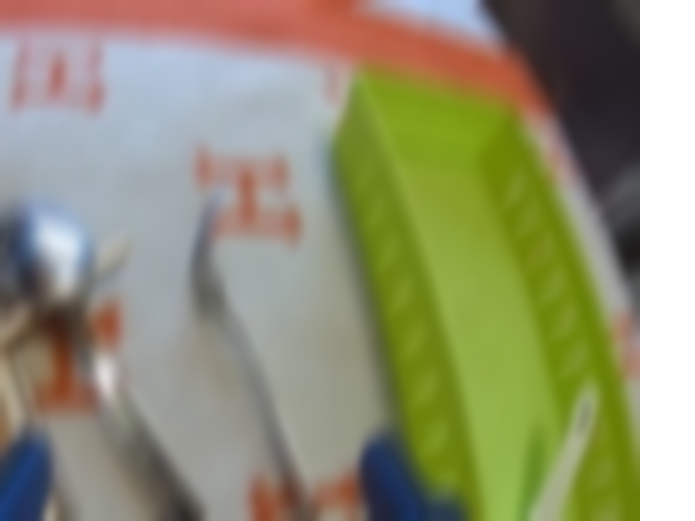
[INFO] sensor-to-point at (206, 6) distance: 30.0 centimeters
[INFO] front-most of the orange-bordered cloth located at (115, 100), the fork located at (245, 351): The fork
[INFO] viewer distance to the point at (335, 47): 32.8 centimeters
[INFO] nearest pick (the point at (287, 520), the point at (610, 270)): The point at (287, 520)
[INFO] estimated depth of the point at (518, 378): 26.1 centimeters
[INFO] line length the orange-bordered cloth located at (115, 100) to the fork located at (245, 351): 13.8 centimeters
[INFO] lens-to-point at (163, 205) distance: 22.1 centimeters
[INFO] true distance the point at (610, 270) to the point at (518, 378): 15.7 centimeters
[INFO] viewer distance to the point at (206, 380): 19.4 centimeters
